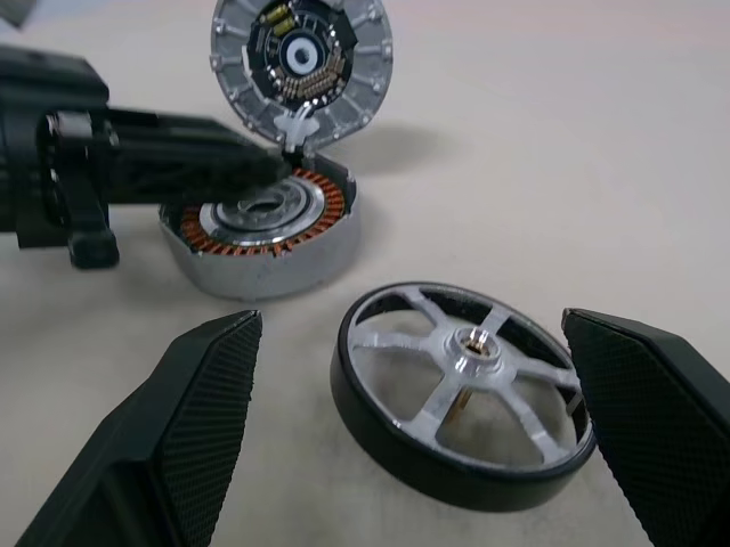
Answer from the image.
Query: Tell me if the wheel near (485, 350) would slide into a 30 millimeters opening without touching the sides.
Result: nope
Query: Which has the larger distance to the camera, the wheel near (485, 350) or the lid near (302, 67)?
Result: The lid is the more distant one.
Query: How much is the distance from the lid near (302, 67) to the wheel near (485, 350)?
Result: approx 17.0 centimeters
